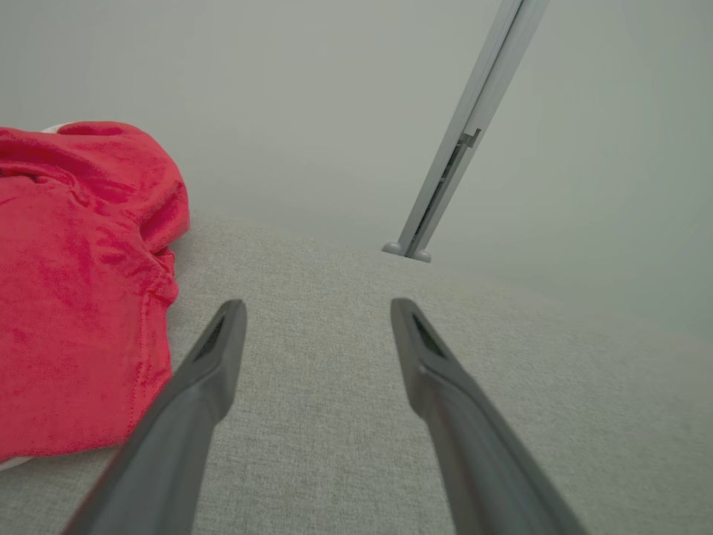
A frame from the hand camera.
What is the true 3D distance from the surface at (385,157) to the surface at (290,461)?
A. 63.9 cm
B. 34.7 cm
A
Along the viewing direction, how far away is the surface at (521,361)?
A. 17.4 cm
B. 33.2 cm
B
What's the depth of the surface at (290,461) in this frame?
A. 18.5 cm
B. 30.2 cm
A
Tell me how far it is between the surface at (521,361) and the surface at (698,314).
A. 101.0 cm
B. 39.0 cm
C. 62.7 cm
A
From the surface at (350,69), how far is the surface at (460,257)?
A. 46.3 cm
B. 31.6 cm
A
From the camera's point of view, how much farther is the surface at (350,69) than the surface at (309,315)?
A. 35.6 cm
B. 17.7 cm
A
